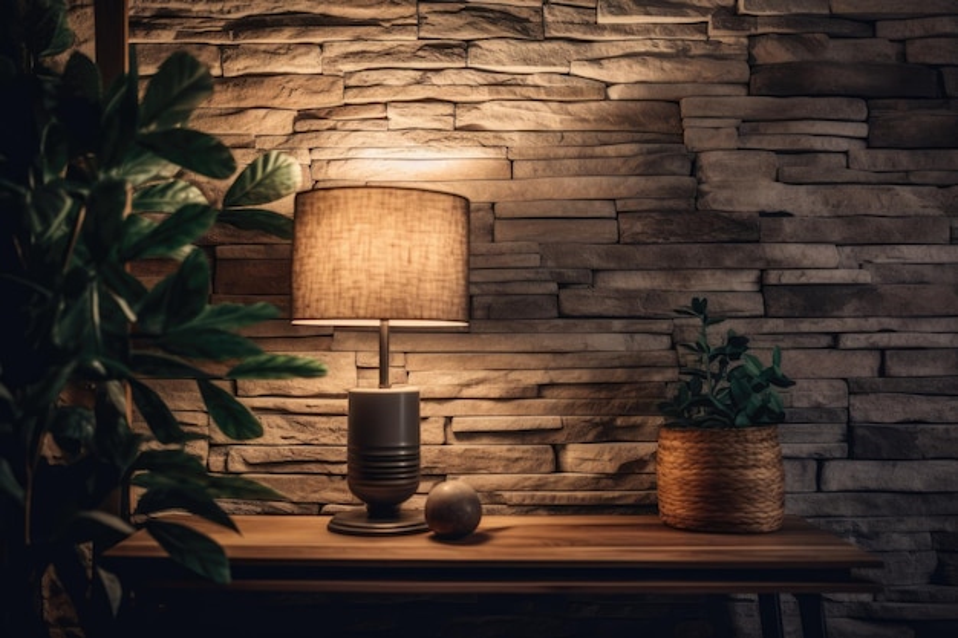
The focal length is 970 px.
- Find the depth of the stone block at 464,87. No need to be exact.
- About 65 in
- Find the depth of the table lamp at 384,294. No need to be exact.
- About 54 in
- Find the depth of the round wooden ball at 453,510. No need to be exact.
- About 53 in
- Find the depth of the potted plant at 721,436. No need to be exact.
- About 55 in
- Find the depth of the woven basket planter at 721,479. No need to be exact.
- About 55 in
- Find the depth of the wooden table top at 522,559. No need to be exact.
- About 51 in
